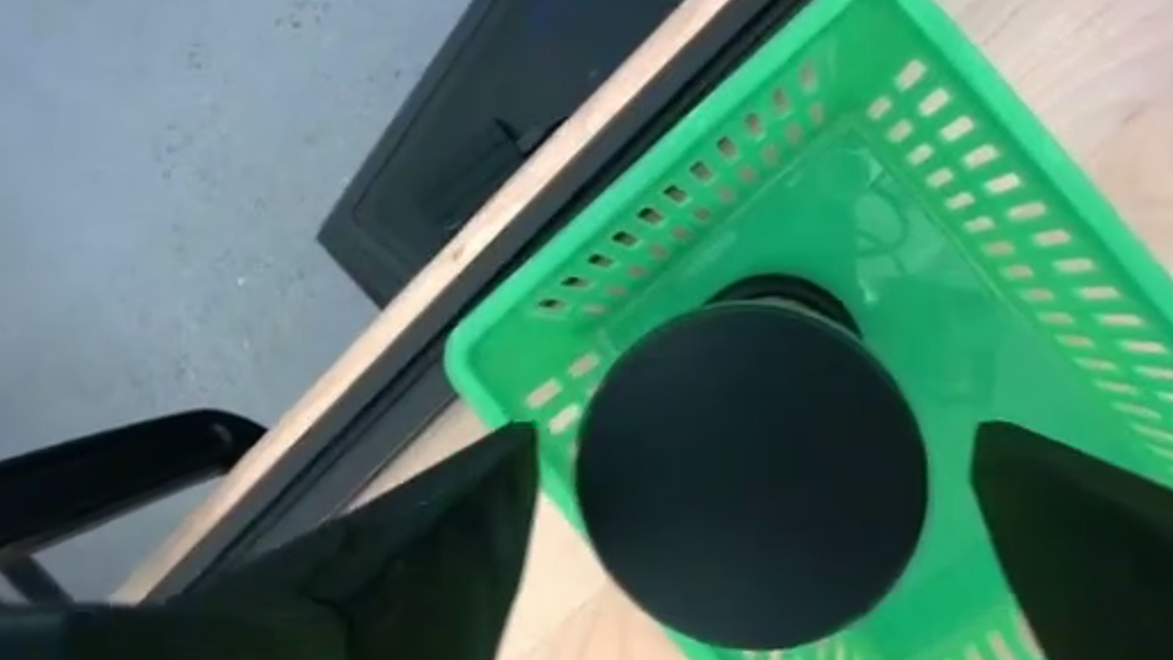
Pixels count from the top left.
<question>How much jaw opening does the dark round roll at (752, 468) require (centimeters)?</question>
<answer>4.6</answer>
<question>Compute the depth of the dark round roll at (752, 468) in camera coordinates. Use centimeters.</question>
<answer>9.7</answer>
